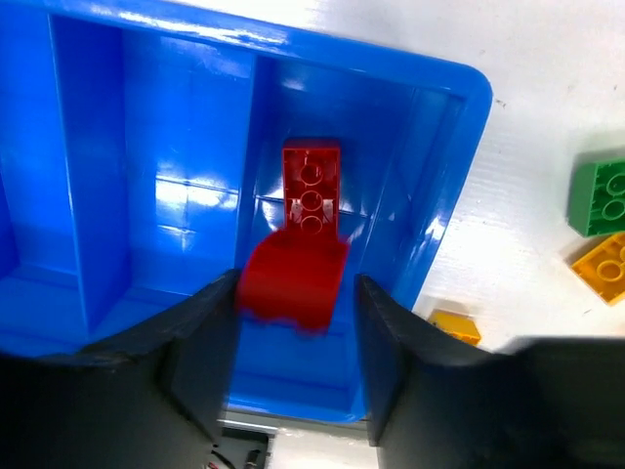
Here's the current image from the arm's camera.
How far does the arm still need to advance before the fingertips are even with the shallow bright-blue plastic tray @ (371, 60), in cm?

5.1 centimetres

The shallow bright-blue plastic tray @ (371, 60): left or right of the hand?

right

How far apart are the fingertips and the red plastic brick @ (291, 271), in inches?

0.5 inches

